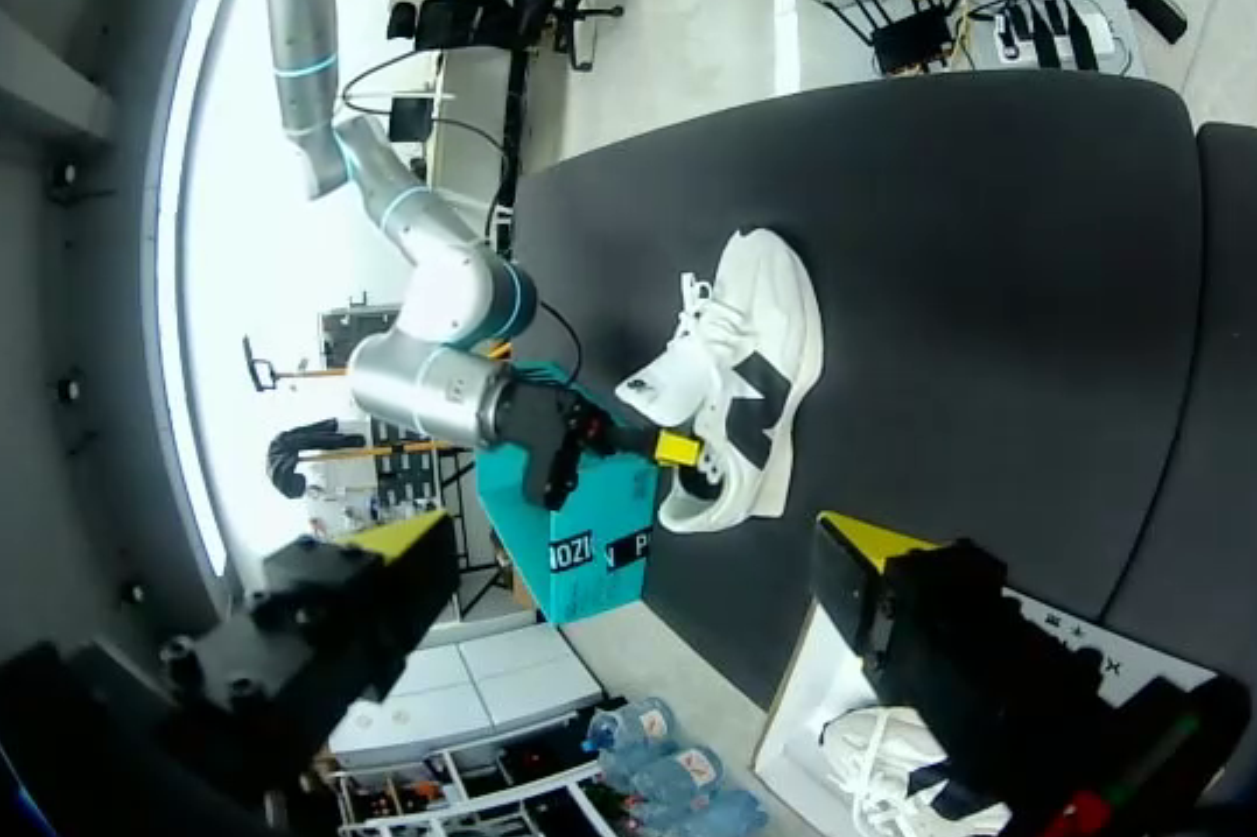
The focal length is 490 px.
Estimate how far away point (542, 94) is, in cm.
293.0
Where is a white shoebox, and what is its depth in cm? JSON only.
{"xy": [826, 686], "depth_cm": 38.3}
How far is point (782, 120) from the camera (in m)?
0.434
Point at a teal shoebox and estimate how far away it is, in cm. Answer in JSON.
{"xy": [581, 553], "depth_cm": 62.4}
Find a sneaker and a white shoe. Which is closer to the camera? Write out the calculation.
Sneaker: pixel (742, 360), depth ≈ 41.5 cm
White shoe: pixel (861, 740), depth ≈ 29.8 cm
Depths: 29.8 < 41.5
Closer to the camera: white shoe
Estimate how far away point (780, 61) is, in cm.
129.0
